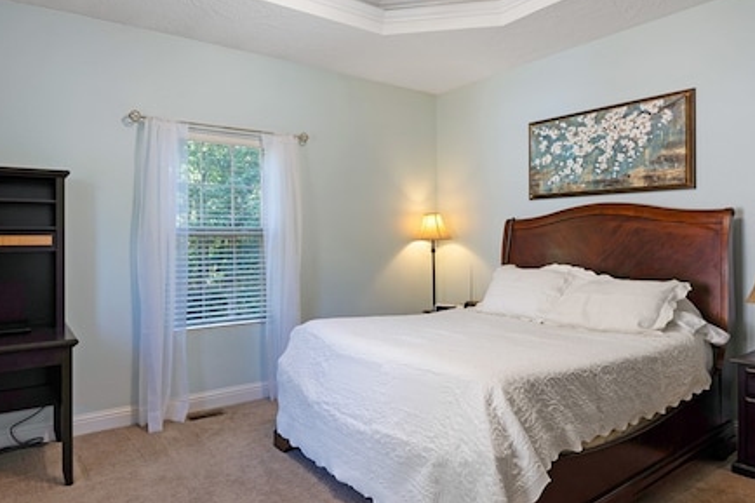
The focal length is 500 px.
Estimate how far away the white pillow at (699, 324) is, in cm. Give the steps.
Edge pixels: (675, 309), (730, 338)
Actual size ≈ 33.1 cm
Apparent size = sqrt((730 - 675)^2 + (338 - 309)^2) = 62 px
Distance from the camera = focal length * actual size / apparent size = 500 * 33.1 / 62 = 266.9 cm
